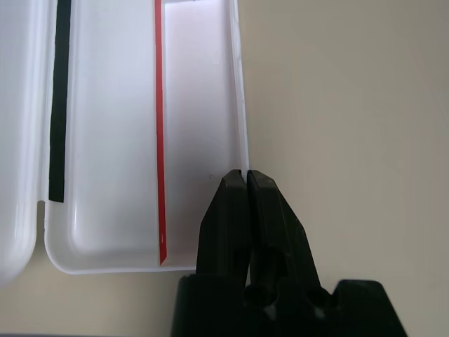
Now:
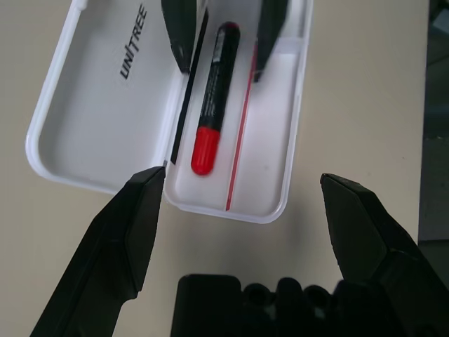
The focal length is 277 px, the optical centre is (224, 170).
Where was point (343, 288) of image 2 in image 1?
on the gripper
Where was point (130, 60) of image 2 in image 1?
out of view
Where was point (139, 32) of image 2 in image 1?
out of view
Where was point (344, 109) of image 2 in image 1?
[412, 122]
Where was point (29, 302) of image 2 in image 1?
out of view
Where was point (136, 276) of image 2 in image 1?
on the gripper
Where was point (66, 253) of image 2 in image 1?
out of view
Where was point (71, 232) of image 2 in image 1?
out of view
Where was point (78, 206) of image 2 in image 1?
out of view
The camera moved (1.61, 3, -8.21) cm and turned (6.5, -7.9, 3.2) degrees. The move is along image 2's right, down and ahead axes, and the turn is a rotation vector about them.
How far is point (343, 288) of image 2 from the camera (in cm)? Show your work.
Match in image 1: it moves with the camera, so can't triangulate
Depth ≈ 6.0 cm
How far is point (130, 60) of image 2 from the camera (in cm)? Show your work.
Match in image 1: out of view, so can't triangulate
Depth ≈ 18.1 cm
